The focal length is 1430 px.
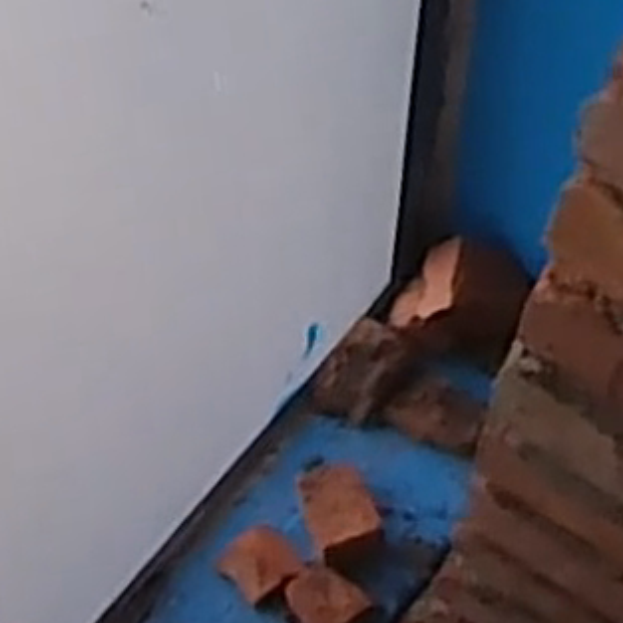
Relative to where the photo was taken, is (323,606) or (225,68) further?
(323,606)

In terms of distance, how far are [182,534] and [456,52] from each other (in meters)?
0.380

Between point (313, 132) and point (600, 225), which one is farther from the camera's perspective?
point (313, 132)

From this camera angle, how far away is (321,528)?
1.006 meters

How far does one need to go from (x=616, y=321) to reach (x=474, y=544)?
25.1 cm

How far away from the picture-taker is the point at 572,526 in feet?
2.180

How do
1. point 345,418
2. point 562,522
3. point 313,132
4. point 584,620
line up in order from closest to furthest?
point 562,522 < point 584,620 < point 313,132 < point 345,418

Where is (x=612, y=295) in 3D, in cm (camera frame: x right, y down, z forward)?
(11.1, -0.6, 52.8)

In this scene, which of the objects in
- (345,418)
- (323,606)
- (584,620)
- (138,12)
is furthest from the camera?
(345,418)

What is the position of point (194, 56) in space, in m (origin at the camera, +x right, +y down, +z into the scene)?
(-0.053, -0.114, 0.659)

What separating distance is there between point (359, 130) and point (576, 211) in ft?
1.311

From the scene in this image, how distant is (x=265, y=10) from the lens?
695mm

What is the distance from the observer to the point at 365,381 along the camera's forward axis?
107.3cm

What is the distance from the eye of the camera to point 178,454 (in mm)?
941

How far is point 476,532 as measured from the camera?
2.421 feet

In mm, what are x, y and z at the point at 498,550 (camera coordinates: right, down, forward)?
(98, 125, 737)

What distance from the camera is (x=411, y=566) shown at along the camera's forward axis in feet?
3.397

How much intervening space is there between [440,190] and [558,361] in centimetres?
49.8

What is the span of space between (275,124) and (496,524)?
245mm

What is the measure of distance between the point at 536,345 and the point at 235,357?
386 millimetres

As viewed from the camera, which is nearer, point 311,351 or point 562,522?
point 562,522

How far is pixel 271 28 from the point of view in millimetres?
710

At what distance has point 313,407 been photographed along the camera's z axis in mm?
1081
